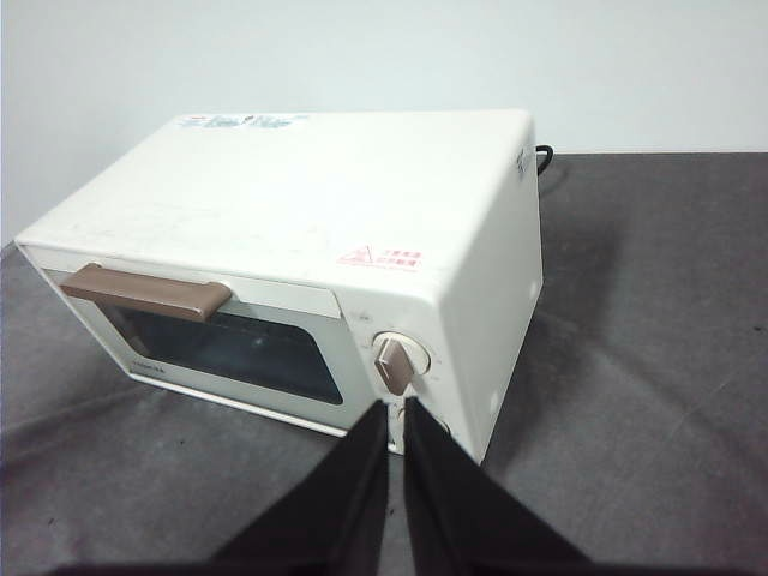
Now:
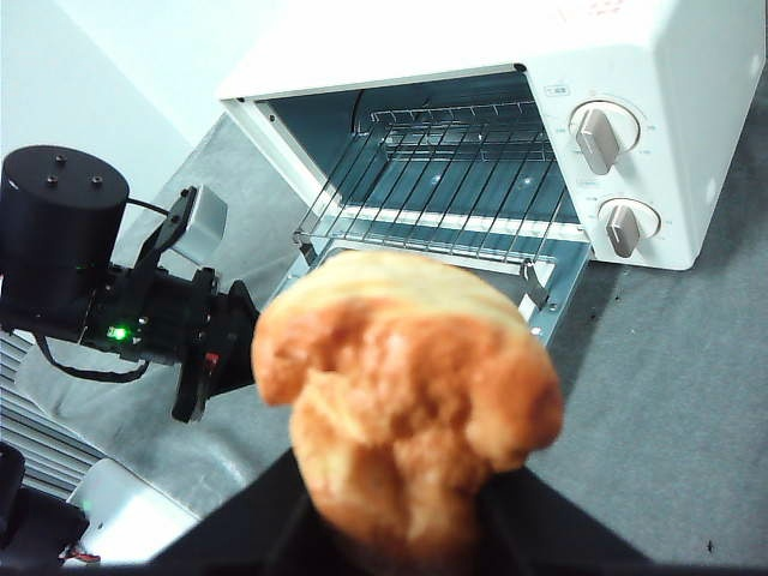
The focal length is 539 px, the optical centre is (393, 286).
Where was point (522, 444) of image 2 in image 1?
moved
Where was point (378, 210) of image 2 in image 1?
[189, 371]
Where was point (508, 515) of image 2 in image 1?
on the gripper
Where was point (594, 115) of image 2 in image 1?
[391, 345]
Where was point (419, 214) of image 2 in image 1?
[232, 381]
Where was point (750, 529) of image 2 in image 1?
out of view
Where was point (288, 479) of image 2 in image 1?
on the gripper
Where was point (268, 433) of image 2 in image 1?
out of view
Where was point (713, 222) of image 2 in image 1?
[498, 421]
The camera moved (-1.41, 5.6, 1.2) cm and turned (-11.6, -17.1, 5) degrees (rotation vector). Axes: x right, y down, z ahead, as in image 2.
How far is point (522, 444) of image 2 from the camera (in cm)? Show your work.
Match in image 1: it moved, so can't triangulate
Depth ≈ 7.6 cm
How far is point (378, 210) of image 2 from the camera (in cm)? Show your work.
Match in image 1: (189, 371)
Lens distortion: small
Without the rotation = (189, 371) rotated by (11.6, 17.1, -5) degrees = (363, 268)
Disparity in y = 268 - 210 = 58 px
Pixels from centre = 268 - 286 = -18 px
Depth = (focal length × move down - pixels from centre × move ahead) / disparity = (539 × 5.6 - (-18) × 1.2) / 58 = (3018.4 - (-21.6)) / 58 = 3040 / 58 = 52.4 cm
